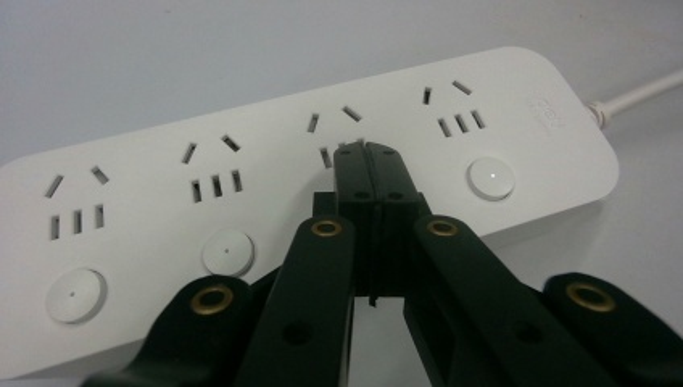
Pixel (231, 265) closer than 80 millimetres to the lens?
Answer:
no
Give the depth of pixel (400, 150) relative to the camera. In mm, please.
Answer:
It's about 115 millimetres away.
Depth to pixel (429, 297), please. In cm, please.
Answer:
About 7 centimetres.
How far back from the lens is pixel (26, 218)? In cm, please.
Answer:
Maybe 10 centimetres.
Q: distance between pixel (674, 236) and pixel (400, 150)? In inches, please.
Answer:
Close to 5 inches.
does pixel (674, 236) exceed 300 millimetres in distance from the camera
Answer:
no
